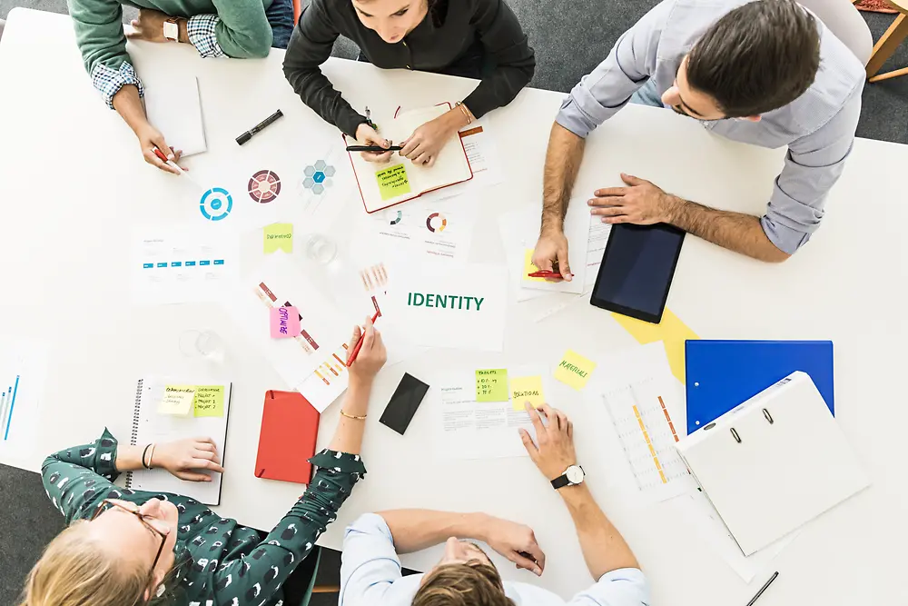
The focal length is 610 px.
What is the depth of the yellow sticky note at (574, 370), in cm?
137.7
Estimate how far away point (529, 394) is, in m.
1.380
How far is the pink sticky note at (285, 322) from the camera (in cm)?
144.0
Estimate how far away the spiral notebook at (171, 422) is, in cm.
143.5
